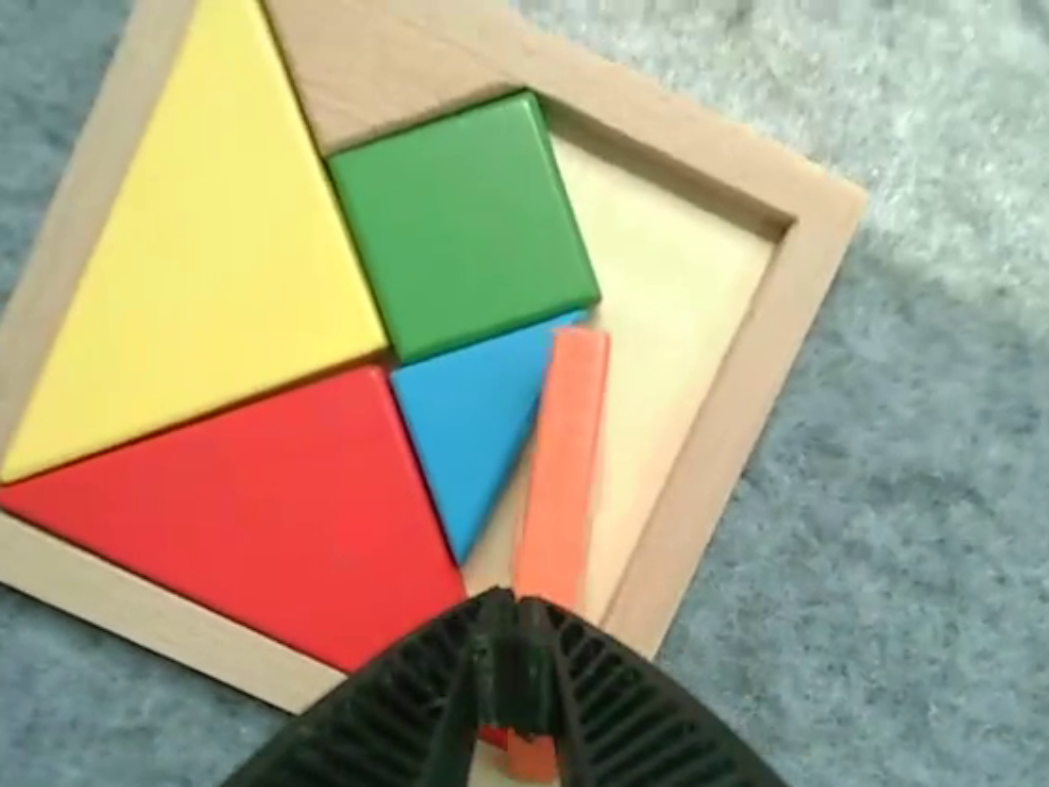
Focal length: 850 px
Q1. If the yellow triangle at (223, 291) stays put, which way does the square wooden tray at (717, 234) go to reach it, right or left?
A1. left

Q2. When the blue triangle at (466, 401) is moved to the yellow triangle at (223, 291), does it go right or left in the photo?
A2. left

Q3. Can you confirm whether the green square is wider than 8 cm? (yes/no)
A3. no

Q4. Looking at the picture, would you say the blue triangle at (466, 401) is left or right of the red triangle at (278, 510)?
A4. right

